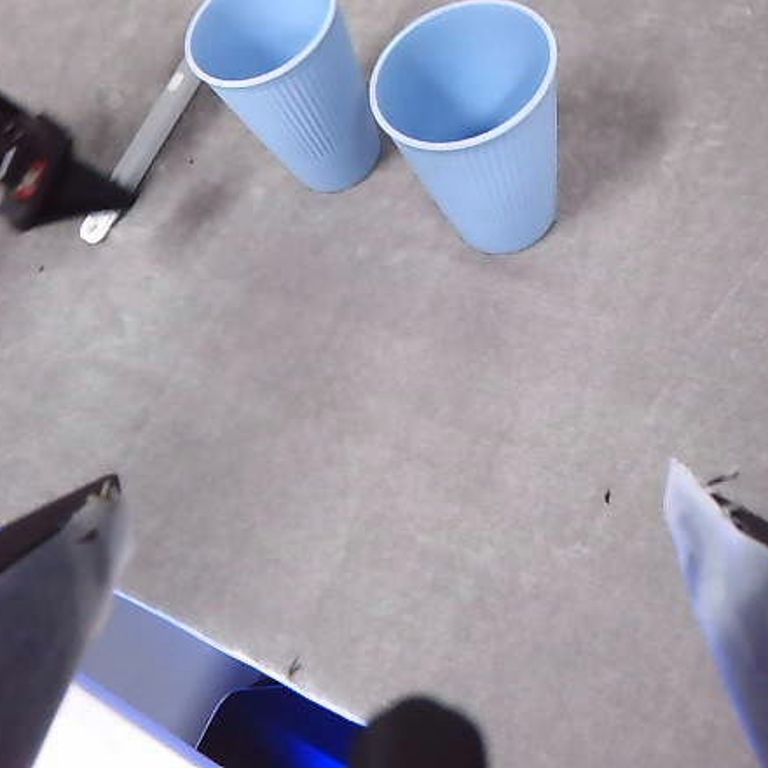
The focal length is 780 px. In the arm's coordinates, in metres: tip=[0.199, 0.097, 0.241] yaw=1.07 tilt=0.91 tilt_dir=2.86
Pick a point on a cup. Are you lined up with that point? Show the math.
Cup: at (465, 82)
Spot straight below the gripper: (548, 673)
Offset right in the image ≈ -0.011 m
Offset up in the image ≈ 0.260 m
Image right, in the arm's axes = (cos(yaw), sin(yaw)) = (cos(1.07), sin(1.07)) = (0.480, 0.877)
Image up, in the arm's axes = (-sin(yaw), cos(yaw)) = (-0.877, 0.480)
Move = offset right × image right + offset up × image up = -0.011 × (0.480, 0.877) + 0.260 × (-0.877, 0.480) = (-0.233, 0.115) m
New position = tip + move = (0.199, 0.097) + (-0.233, 0.115) = (-0.034, 0.212) m
Length of the move = √((-0.233)² + 0.115²) = 0.260 m
Lined up (within 0.02 m)? 0.260 ≥ 0.02, so no
